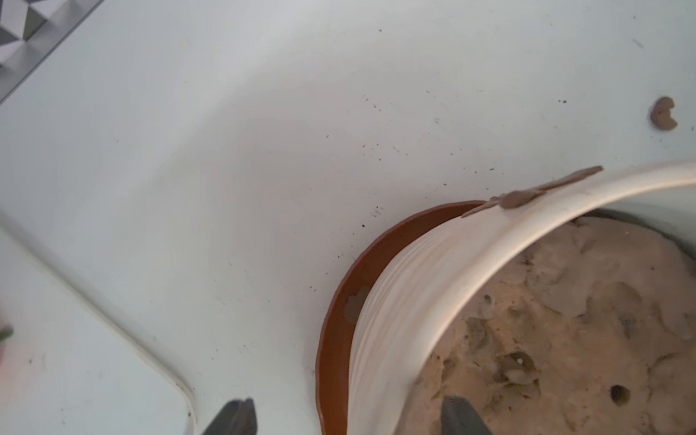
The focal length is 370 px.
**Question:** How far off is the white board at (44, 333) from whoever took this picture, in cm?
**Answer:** about 23.8 centimetres

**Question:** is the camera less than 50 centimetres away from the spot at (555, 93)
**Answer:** yes

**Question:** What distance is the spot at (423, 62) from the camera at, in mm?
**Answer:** about 262 millimetres

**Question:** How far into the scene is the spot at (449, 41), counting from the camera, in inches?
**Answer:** about 10.4 inches

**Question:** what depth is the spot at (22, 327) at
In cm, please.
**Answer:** about 23.8 centimetres

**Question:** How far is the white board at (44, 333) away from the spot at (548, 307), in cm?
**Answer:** about 29.6 centimetres

